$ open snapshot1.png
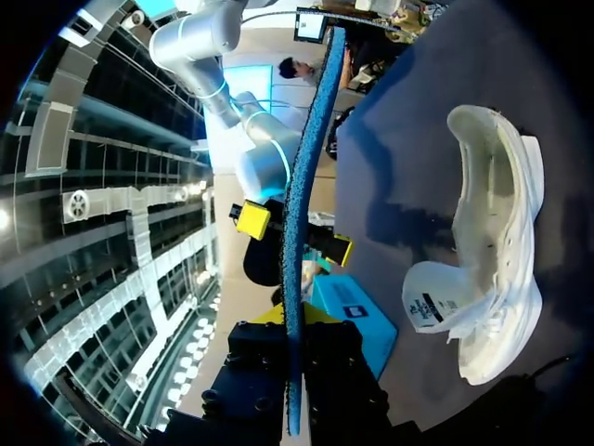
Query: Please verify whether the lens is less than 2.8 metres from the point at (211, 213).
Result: No.
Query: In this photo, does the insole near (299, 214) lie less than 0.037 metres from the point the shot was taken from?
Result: No.
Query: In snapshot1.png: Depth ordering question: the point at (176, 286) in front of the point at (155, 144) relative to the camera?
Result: No.
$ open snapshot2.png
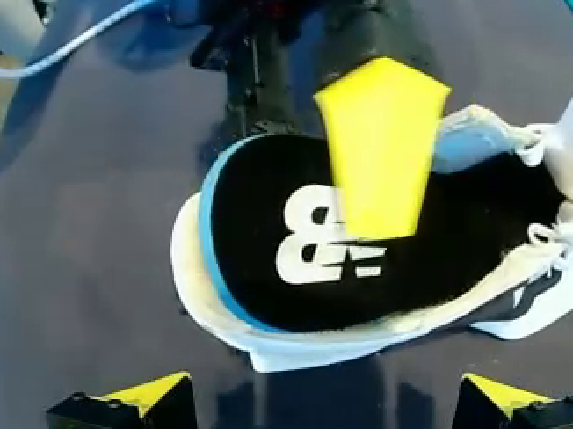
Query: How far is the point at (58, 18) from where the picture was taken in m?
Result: About 0.4 metres.
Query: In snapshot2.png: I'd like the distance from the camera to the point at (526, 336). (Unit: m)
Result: Roughly 0.2 metres from the viewpoint.
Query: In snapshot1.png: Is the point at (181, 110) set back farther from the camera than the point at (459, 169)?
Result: Yes.
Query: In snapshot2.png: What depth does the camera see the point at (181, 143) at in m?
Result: Looks like 0.3 metres.
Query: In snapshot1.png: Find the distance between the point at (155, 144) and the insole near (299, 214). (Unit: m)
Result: About 6.1 metres.
